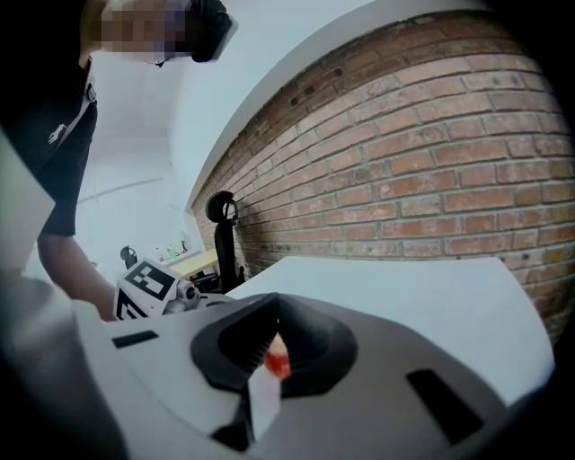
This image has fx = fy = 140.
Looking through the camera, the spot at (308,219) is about 524 millimetres away.
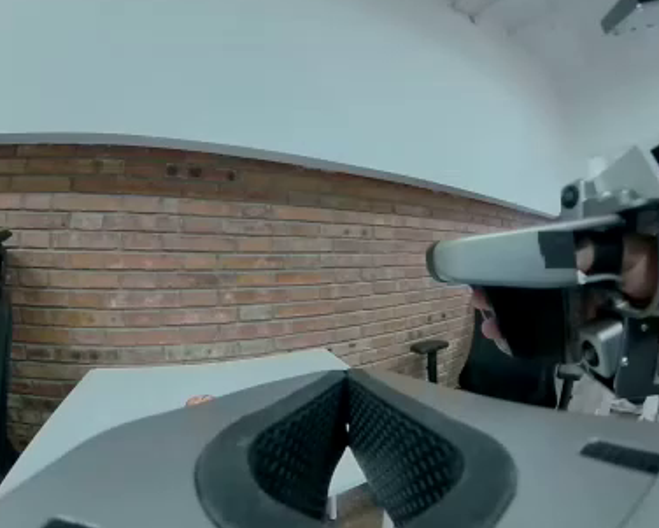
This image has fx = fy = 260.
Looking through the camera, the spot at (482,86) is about 1304 millimetres away.
